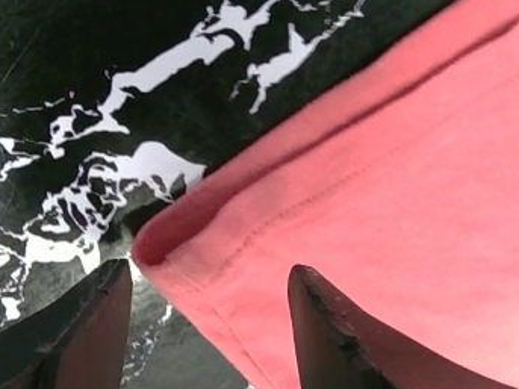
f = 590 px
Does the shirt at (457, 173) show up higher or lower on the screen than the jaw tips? higher
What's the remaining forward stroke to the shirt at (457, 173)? ~35mm
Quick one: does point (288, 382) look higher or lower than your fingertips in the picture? lower
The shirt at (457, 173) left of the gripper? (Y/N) N
